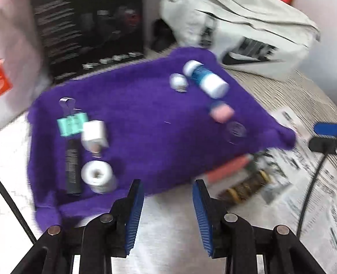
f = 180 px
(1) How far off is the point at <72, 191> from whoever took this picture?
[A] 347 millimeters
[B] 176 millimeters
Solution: B
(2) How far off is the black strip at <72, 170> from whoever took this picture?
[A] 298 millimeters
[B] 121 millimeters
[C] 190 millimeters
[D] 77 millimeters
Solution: C
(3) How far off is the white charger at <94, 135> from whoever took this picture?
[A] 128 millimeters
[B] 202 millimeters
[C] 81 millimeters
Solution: B
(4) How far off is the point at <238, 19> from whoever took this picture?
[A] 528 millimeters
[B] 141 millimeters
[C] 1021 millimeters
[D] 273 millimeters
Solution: D
